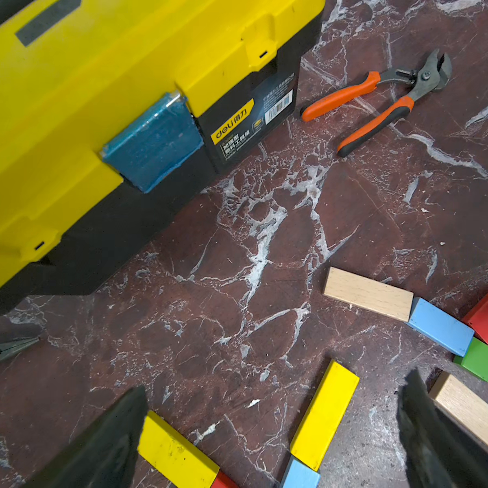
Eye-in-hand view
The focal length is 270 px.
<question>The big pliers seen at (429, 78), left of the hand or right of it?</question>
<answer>right</answer>
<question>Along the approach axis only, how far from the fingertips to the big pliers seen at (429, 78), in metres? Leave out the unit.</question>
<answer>0.328</answer>
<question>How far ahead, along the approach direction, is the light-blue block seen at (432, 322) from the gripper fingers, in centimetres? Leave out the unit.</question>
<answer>15.4</answer>
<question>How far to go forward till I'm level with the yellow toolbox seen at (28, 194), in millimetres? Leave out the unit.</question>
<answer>99</answer>
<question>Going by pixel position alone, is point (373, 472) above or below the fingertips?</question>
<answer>below</answer>
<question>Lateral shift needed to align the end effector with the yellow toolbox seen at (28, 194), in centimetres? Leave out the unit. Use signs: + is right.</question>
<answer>-14.7</answer>
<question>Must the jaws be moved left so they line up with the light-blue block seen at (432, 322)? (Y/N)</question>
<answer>N</answer>
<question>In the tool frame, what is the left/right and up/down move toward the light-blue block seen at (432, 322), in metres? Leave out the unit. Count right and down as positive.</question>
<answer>0.167, 0.108</answer>
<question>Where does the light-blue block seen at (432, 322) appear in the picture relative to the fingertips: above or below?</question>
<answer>above</answer>
